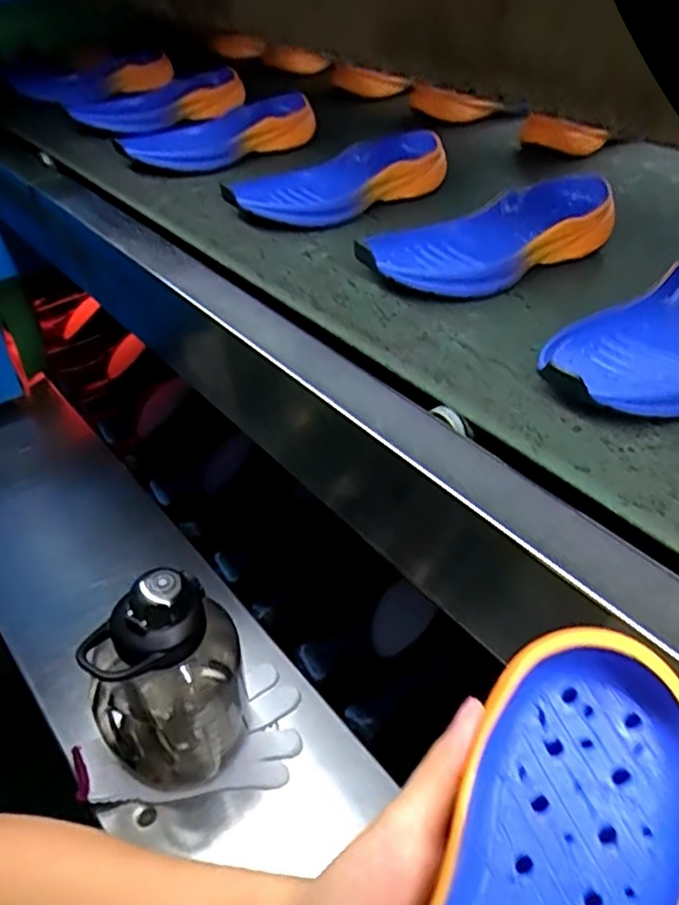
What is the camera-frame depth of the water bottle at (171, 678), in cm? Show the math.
Edges: (161, 567), (161, 789)
Real size parallel to the image plane ≈ 19.9 cm
Size in the image = 789 − 567 = 222 px
Focal length ≈ 670 px
Depth = focal length × real size / size in the image = 670 × 19.9 / 222 = 60.1 cm
